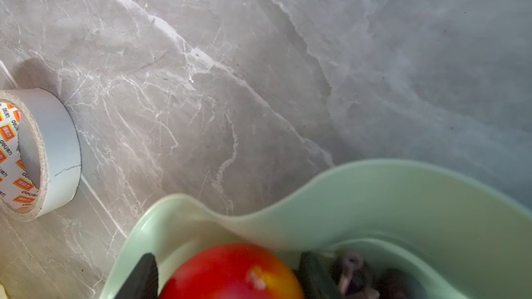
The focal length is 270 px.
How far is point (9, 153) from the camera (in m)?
0.230
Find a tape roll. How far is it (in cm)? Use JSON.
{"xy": [20, 187], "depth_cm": 22.5}
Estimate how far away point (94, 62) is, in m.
0.182
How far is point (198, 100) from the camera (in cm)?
14.9
